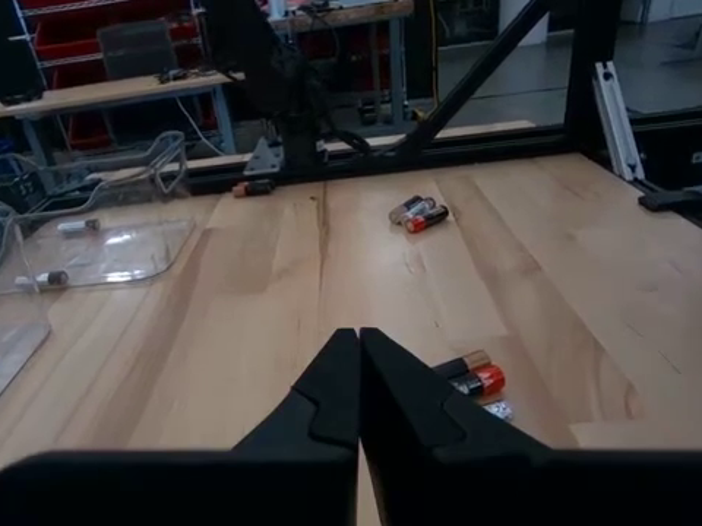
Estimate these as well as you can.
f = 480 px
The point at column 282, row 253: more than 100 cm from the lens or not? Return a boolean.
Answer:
false
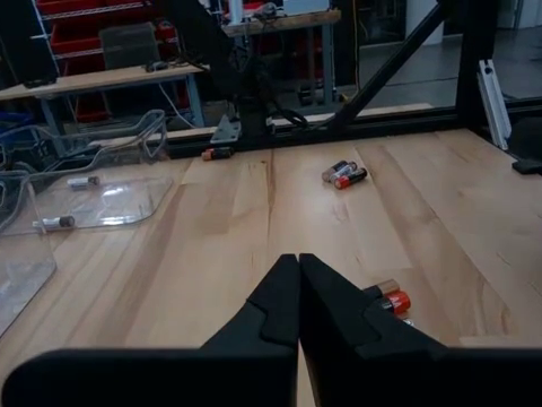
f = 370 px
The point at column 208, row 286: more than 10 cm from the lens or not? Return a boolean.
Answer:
true
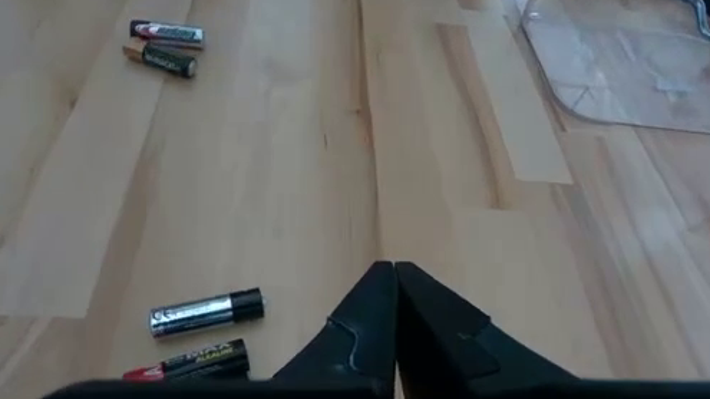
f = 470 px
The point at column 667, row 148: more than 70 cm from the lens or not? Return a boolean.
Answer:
false
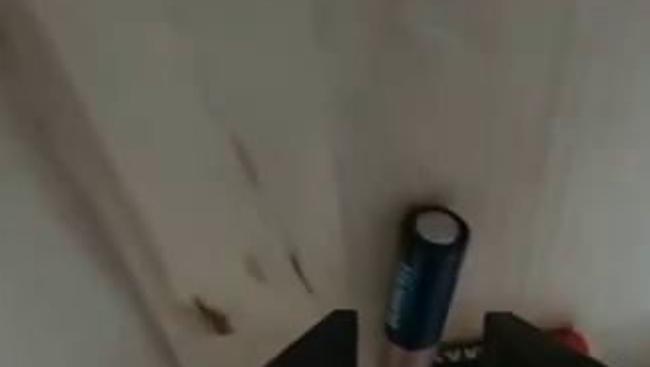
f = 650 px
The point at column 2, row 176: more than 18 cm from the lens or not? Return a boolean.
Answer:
false
